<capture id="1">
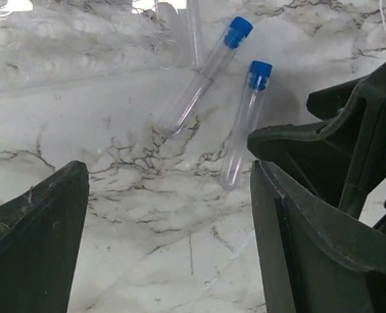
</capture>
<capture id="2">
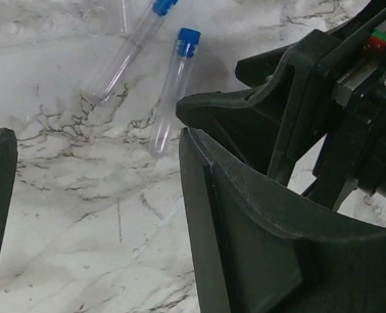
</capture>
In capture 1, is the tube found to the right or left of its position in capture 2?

Right.

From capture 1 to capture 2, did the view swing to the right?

Yes.

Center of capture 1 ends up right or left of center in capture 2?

Left.

